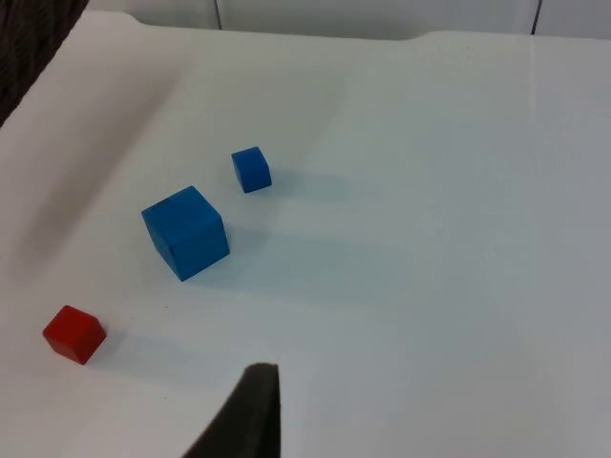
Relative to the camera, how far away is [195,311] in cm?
47.5

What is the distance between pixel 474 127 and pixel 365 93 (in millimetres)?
129

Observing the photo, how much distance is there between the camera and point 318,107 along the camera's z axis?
2.111 feet

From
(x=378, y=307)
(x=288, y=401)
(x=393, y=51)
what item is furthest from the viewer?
(x=393, y=51)

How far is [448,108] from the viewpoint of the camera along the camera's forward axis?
2.060 ft

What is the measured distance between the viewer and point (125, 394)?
43.1cm

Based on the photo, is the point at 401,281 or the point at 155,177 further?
the point at 155,177

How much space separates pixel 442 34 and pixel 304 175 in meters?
0.29

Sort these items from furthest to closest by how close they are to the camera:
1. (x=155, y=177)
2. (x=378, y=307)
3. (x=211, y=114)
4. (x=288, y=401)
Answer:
(x=211, y=114), (x=155, y=177), (x=378, y=307), (x=288, y=401)

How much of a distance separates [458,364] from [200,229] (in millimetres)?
224

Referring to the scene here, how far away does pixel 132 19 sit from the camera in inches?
31.30

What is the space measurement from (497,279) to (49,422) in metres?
0.36

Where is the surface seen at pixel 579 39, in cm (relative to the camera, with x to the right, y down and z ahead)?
(32.7, -24.5, 69.7)

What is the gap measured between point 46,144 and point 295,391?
0.40m

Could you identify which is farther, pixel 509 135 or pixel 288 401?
pixel 509 135

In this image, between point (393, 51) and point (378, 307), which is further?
point (393, 51)

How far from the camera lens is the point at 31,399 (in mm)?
433

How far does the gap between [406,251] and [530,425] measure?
0.558ft

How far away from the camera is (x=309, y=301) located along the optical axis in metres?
0.47

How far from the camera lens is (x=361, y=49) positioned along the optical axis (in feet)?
2.34

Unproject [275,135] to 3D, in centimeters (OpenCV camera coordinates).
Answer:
(-3.1, -11.8, 61.8)

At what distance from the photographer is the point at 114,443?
0.41m

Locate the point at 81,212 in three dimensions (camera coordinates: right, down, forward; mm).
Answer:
(-213, -32, 558)
